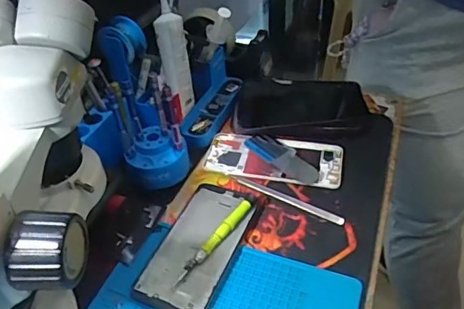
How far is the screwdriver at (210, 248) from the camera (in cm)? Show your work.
Opposite edges: (250, 201), (173, 287)
True size across the view ≈ 11.8 cm
Size in pixels = √((250 - 173)² + (287 - 201)²) = 115 px
Focal length ≈ 480 px
Distance from the camera = focal length · true size / size in pixels = 480 · 11.8 / 115 = 49.3 cm
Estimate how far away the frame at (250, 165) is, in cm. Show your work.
Opposite edges: (206, 152), (342, 169)
True size across the view ≈ 17.1 cm
Size in pixels = √((342 - 206)² + (169 - 152)²) = 137 px
Distance from the camera = focal length · true size / size in pixels = 480 · 17.1 / 137 = 59.9 cm
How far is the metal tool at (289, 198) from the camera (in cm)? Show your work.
Opposite edges: (234, 178), (344, 223)
True size across the view ≈ 13.5 cm
Size in pixels = √((344 - 234)² + (223 - 178)²) = 119 px
Distance from the camera = focal length · true size / size in pixels = 480 · 13.5 / 119 = 54.5 cm
